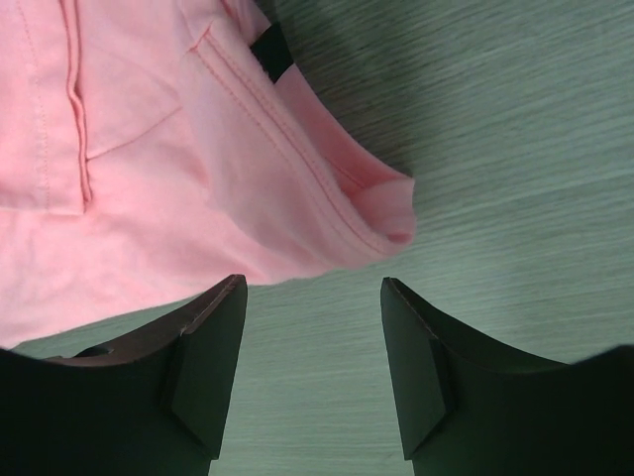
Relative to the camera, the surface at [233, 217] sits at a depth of 14.7 cm.
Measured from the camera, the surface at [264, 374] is 24.5 cm away.
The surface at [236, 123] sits 13.0 cm from the camera.
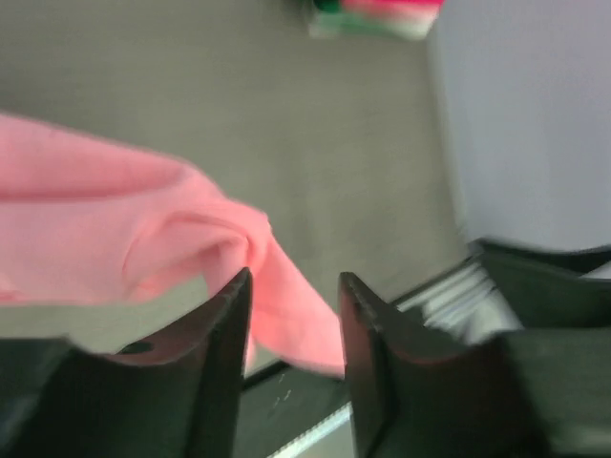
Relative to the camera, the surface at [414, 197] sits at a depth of 70.9 cm.
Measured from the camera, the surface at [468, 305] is 79.4 cm away.
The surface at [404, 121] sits 69.9 cm from the camera.
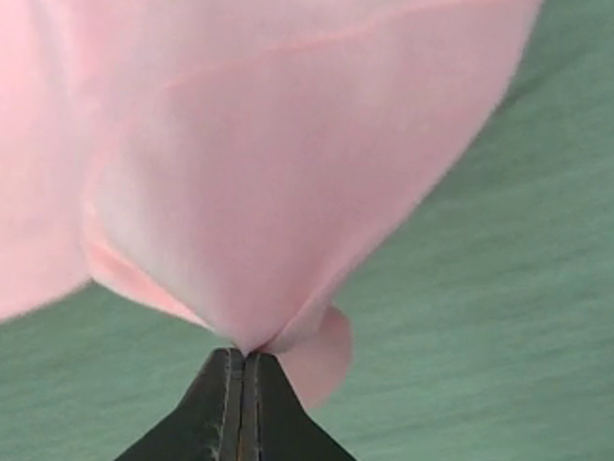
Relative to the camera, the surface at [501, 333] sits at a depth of 28.1 cm.
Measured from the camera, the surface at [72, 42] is 29.4 cm away.
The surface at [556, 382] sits 28.0 cm from the camera.
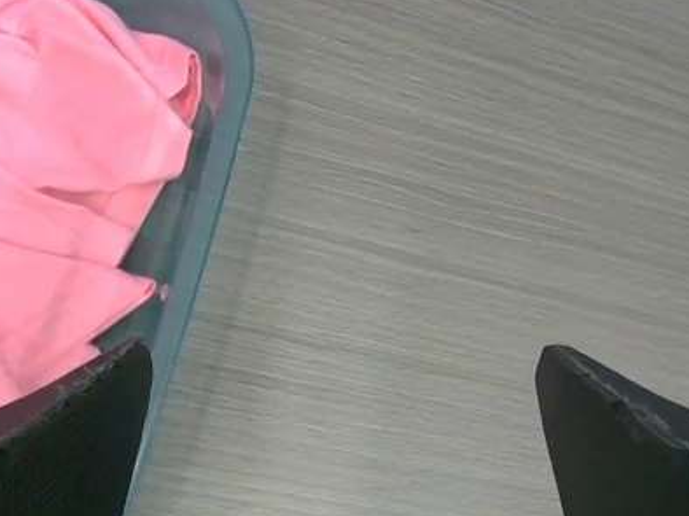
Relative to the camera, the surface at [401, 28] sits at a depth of 46.3 cm.
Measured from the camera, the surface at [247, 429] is 40.0 cm away.
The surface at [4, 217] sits 36.2 cm from the camera.
